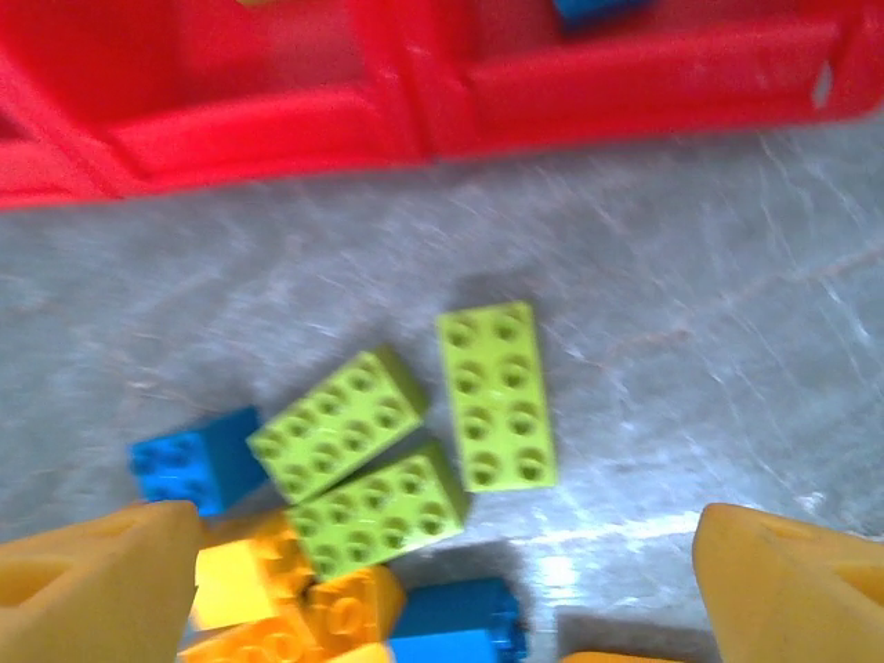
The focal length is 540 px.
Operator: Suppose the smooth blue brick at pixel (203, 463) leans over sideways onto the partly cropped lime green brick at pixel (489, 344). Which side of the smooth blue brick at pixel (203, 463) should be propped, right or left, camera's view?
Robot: right
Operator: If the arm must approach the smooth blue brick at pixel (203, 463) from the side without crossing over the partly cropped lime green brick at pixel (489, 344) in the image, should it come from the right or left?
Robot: left
